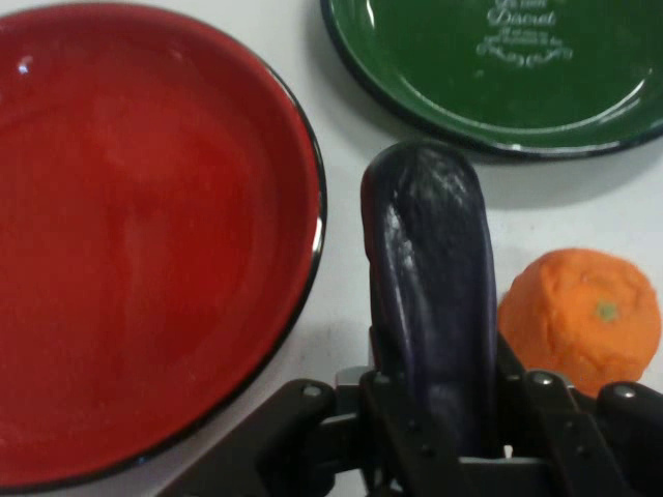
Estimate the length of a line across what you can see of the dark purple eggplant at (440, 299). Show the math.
Physical size: about 3.2 cm
Edge pixels: (372, 305), (496, 295)
Apparent size = sqrt((496 - 372)^2 + (305 - 295)^2) = 124 px
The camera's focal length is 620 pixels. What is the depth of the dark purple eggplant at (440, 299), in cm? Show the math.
Distance from the camera = focal length * physical size / apparent size = 620 * 3.2 / 124 = 16.0 cm
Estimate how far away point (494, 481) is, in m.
0.10
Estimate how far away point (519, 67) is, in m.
0.35
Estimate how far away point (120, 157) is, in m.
0.33
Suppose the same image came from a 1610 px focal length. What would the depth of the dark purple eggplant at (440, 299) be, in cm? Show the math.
Distance from the camera = focal length * physical size / apparent size = 1610 * 3.2 / 124 = 41.5 cm
